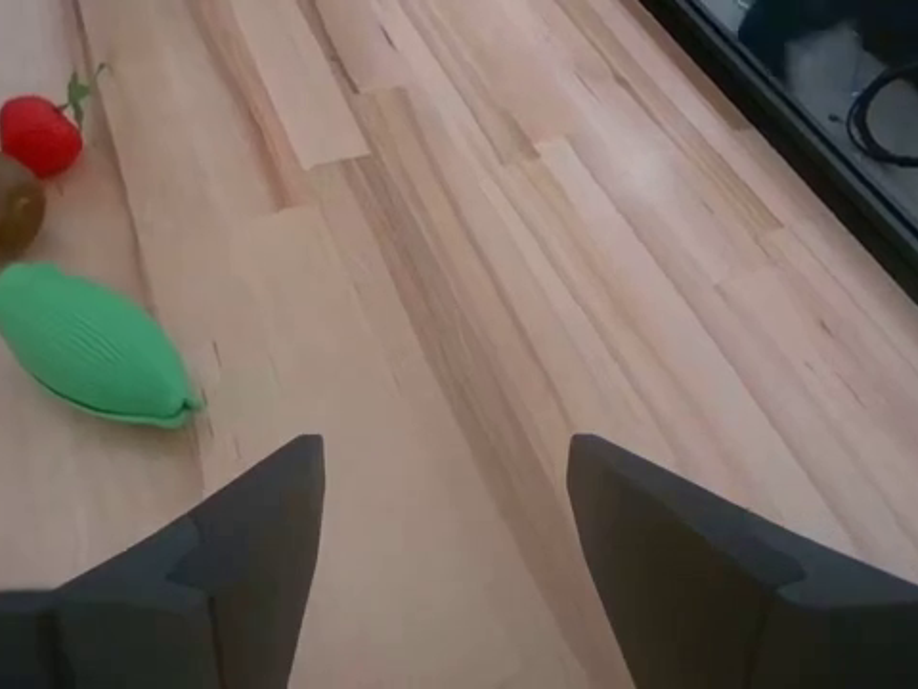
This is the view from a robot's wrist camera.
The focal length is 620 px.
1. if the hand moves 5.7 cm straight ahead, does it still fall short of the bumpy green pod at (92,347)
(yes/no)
yes
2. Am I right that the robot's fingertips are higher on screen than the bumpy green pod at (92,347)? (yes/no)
no
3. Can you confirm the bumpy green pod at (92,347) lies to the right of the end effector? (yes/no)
no
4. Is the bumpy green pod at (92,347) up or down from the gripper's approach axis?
down
